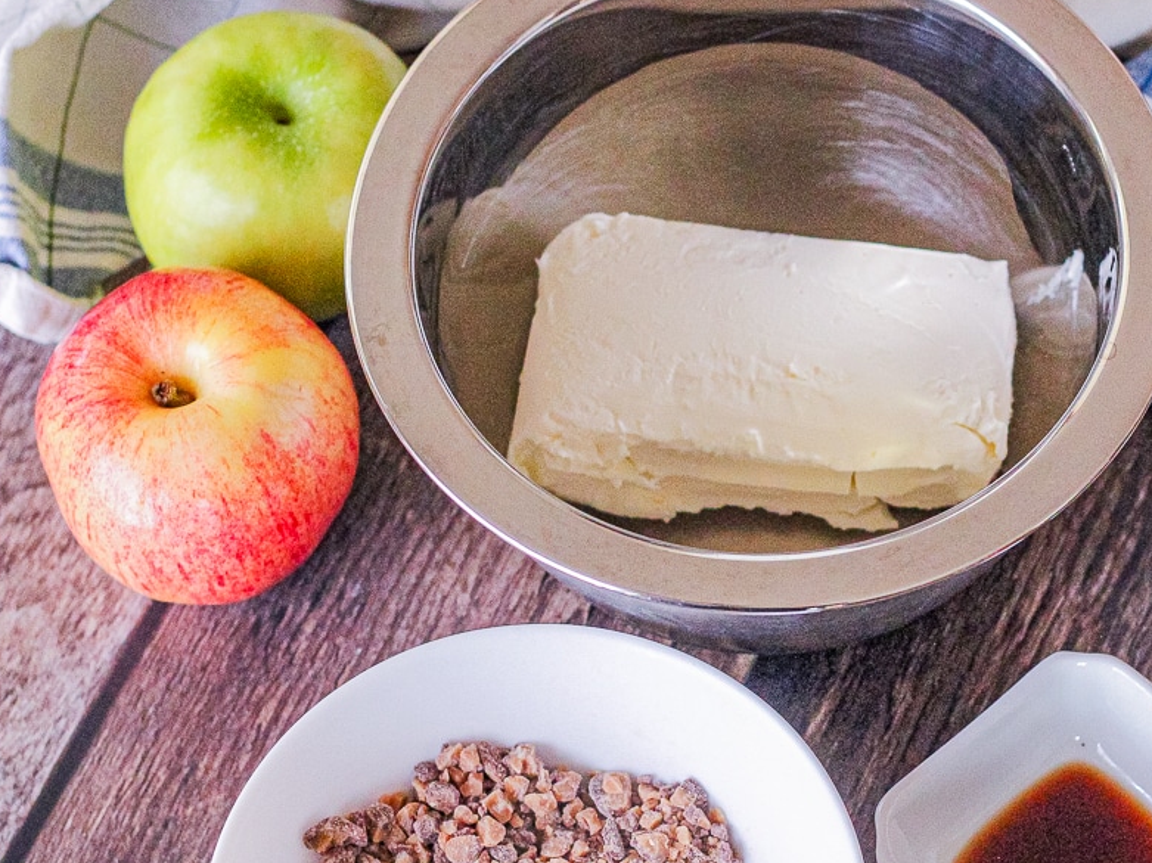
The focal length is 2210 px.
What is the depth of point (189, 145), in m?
0.52
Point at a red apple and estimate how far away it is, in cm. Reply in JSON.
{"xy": [196, 435], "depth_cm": 48.9}
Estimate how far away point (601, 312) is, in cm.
51.0
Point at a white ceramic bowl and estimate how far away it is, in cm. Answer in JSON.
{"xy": [1132, 760], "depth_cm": 51.9}
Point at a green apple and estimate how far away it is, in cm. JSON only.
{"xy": [257, 151], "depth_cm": 51.9}
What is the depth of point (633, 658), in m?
0.48
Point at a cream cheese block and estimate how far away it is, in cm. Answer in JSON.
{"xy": [760, 373], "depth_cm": 50.7}
